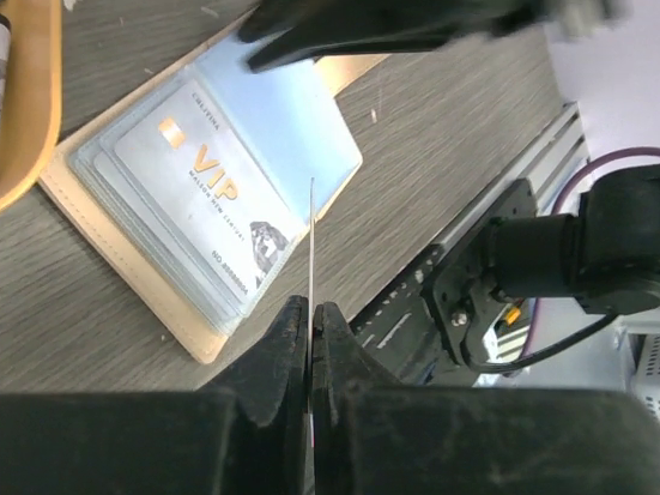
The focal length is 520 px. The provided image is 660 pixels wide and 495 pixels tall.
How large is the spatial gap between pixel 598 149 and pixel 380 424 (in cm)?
69.7

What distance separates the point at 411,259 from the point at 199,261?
0.172 meters

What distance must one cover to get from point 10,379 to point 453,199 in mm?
310

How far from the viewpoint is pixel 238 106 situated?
23.7 centimetres

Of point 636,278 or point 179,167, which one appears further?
point 636,278

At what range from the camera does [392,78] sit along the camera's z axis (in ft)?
1.134

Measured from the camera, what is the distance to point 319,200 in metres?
0.273

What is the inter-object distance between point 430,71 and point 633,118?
34.4 cm

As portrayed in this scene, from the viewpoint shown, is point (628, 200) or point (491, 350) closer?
point (628, 200)

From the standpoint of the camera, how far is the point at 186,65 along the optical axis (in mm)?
222

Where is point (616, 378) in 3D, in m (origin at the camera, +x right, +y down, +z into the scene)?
(0.358, 0.163, 0.651)

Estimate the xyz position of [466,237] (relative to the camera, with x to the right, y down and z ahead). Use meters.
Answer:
(0.103, -0.007, 0.395)

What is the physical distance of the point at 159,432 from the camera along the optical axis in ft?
0.106

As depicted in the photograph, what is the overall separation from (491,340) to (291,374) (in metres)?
0.349

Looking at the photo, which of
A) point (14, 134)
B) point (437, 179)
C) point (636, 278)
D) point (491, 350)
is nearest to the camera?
point (14, 134)

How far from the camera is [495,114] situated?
458mm

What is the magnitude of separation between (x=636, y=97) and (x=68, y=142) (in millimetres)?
604

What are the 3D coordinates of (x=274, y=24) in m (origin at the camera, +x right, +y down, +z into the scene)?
(-0.020, -0.081, 0.188)

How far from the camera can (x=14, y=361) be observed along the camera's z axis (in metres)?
0.170

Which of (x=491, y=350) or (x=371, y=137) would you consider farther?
(x=491, y=350)

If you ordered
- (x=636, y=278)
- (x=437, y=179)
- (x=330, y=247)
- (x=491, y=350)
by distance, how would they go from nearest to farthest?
(x=330, y=247), (x=636, y=278), (x=437, y=179), (x=491, y=350)

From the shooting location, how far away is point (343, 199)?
30.0 cm

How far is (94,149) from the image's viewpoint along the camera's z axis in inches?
7.30
